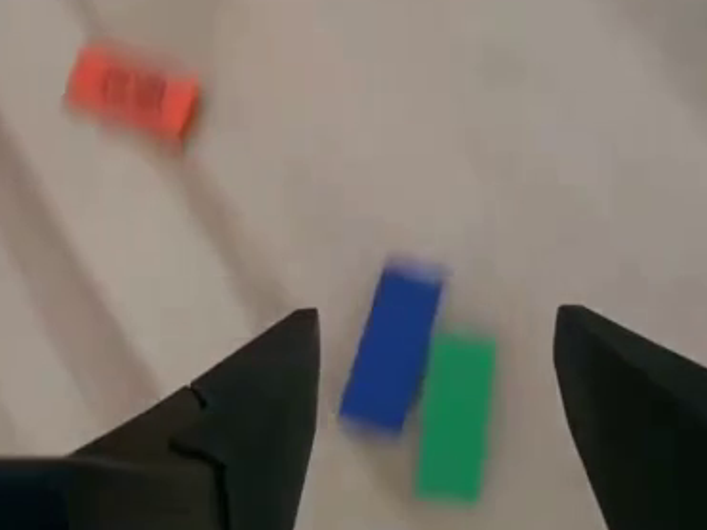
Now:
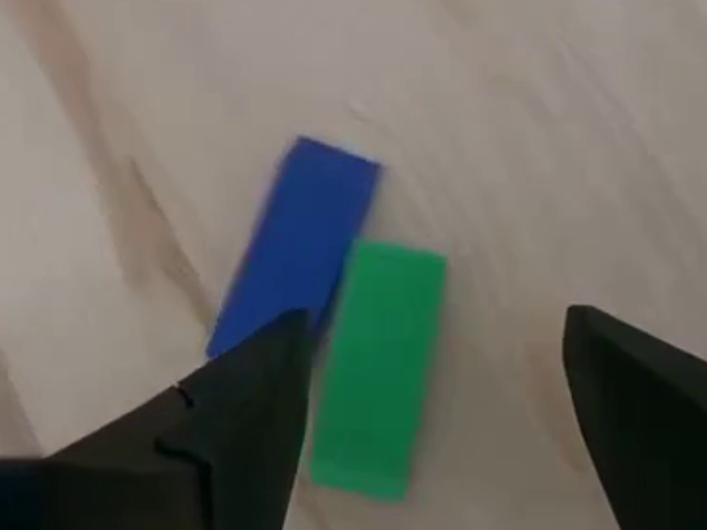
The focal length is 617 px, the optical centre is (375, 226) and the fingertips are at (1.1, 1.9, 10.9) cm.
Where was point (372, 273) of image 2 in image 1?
[443, 357]
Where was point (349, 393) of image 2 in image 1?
[434, 440]
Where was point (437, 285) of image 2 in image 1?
[491, 365]
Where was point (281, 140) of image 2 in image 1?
[376, 265]
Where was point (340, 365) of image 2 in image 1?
[427, 423]
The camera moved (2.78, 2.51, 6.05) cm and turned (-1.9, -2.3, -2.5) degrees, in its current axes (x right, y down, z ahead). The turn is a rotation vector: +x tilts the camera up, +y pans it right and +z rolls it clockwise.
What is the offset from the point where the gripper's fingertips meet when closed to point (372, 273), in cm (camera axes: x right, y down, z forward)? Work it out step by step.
In image 1: (443, 357)
Lens distortion: small
Without the rotation = (443, 357) rotated by (1.9, 2.3, 2.5) degrees = (462, 340)
Parallax in x = 462 - 372 = 90 px
Pixels from centre = 462 - 375 = 87 px
Depth = (focal length × move right - pixels from centre × move ahead) / parallax = (617 × 2.78 - 87 × 6.05) / 90 = (1715.26 - 526.35) / 90 = 1188.91 / 90 = 13.2 cm
Right of the camera = (x - centre x) × depth / focal length = (372 - 375) × 13.2 / 617 = -0.1 cm
Down from the camera = (y - centre y) × depth / focal length = (273 - 226) × 13.2 / 617 = 1.0 cm
From the fingertips = (right, down, depth) - fingertips = (-0.1, 1.0, 13.2) - (1.1, 1.9, 10.9) = (-1.2, -0.9, 2.3) cm
If I closed now, would that point be between the fingertips? no
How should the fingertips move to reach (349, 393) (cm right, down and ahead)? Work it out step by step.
In image 1: (434, 440)
Lens distortion: small
Without the rotation = (434, 440) rotated by (1.9, 2.3, 2.5) degrees = (449, 421)
Parallax in x = 449 - 349 = 100 px
Pixels from centre = 449 - 375 = 74 px
Depth = (focal length × move right - pixels from centre × move ahead) / parallax = (617 × 2.78 - 74 × 6.05) / 100 = (1715.26 - 447.7) / 100 = 1267.56 / 100 = 12.7 cm
Right of the camera = (x - centre x) × depth / focal length = (349 - 375) × 12.7 / 617 = -0.5 cm
Down from the camera = (y - centre y) × depth / focal length = (393 - 226) × 12.7 / 617 = 3.4 cm
From the fingertips = (right, down, depth) - fingertips = (-0.5, 3.4, 12.7) - (1.1, 1.9, 10.9) = (-1.6, 1.5, 1.8) cm
If I closed now, would that point be between the fingertips? no
